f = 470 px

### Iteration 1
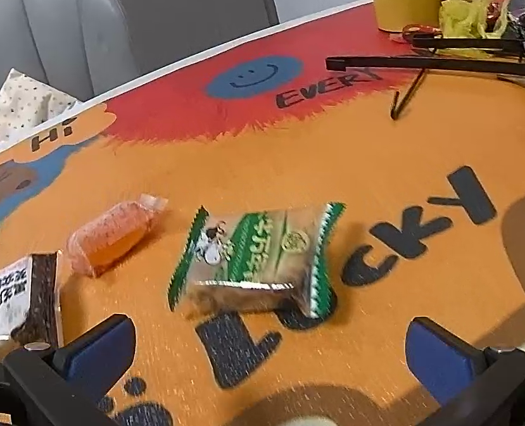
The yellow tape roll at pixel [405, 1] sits 419 mm from the camera.
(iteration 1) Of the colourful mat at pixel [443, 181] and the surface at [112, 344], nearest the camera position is the surface at [112, 344].
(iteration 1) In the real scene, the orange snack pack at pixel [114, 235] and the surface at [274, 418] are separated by 143 mm, point to point.

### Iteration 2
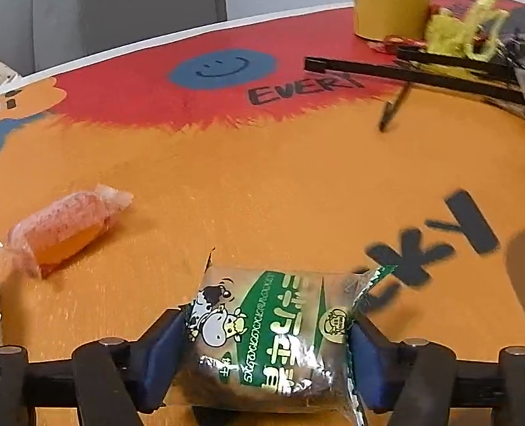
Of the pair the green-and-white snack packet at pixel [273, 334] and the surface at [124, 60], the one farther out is the surface at [124, 60].
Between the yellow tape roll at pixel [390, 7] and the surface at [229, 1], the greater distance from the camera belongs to the surface at [229, 1].
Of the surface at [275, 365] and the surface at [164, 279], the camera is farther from the surface at [164, 279].
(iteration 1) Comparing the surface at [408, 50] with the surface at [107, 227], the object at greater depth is the surface at [408, 50].
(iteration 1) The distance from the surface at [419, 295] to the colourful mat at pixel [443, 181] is 83 mm.
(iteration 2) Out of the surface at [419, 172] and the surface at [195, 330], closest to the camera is the surface at [195, 330].
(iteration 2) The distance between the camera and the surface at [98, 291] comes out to 203 mm.
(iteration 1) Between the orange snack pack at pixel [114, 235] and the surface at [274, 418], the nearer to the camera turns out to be the surface at [274, 418].
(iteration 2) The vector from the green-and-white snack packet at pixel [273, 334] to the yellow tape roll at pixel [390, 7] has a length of 380 mm.
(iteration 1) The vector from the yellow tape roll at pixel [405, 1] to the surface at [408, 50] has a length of 61 mm.
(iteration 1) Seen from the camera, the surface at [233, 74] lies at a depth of 452 mm.
